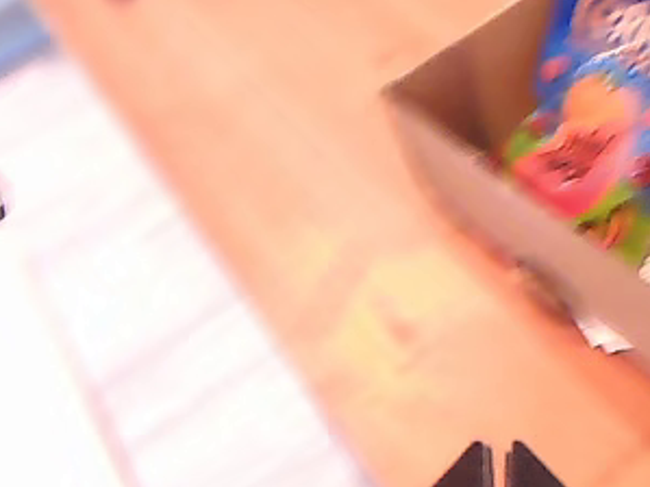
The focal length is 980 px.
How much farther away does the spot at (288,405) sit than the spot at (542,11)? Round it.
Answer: 84cm
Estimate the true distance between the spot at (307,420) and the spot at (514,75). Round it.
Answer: 87cm
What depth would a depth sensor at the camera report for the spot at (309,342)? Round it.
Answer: 43cm
